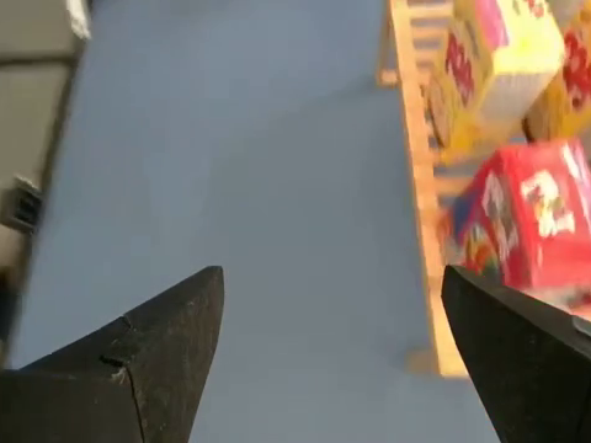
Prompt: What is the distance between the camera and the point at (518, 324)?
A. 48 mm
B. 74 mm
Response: B

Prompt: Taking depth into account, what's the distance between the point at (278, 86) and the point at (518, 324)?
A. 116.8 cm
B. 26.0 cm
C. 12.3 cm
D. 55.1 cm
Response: D

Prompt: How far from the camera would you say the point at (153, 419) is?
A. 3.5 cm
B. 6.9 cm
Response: B

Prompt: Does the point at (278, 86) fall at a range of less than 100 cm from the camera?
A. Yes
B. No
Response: A

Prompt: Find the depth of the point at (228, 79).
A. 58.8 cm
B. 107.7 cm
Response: A

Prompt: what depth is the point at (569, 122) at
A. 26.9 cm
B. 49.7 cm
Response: A

